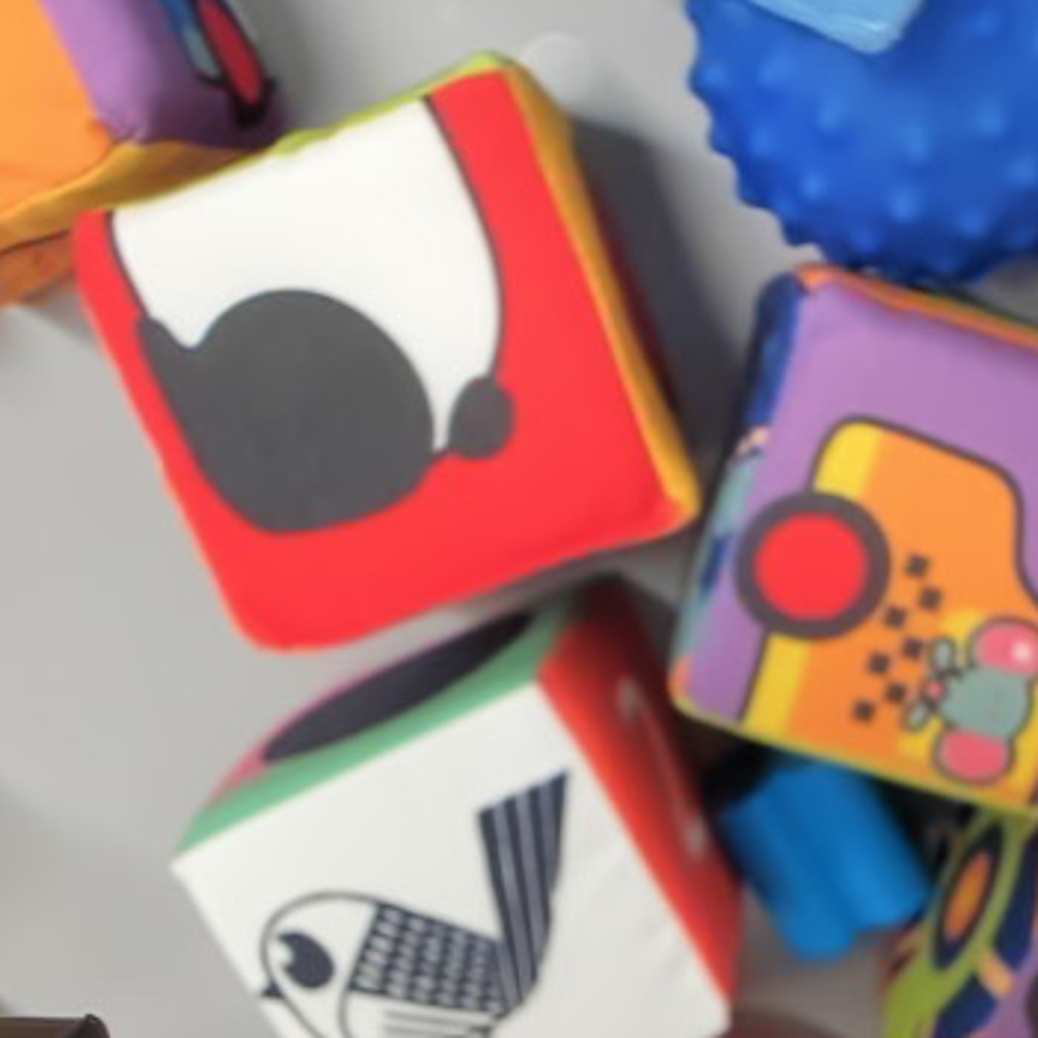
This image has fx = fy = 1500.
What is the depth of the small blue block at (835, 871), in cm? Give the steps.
Actual size ≈ 4.2 cm
Edge pixels: (771, 765), (871, 930)
Apparent size = √((871 - 771)² + (930 - 765)²) = 193 px
Depth = focal length × actual size / apparent size = 1500 × 4.2 / 193 = 32.6 cm
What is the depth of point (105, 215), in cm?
23.9
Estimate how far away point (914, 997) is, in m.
0.32
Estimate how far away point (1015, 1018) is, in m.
0.28
